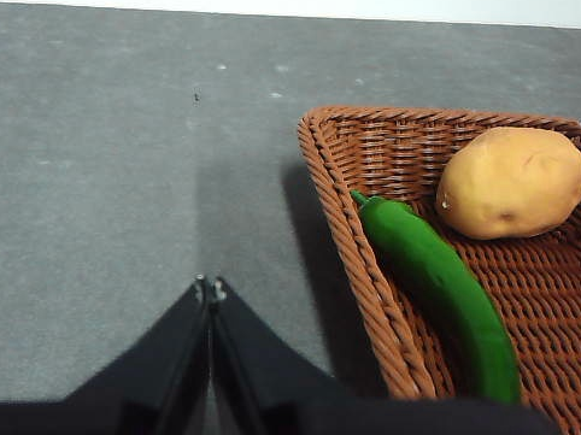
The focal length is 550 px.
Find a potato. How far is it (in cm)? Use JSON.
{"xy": [510, 182], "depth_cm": 29.4}
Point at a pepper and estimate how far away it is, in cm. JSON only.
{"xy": [438, 287], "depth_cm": 25.6}
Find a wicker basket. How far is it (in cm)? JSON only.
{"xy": [354, 239], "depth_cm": 25.1}
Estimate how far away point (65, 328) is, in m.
0.270
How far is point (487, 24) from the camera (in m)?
0.756
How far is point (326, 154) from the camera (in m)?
0.302
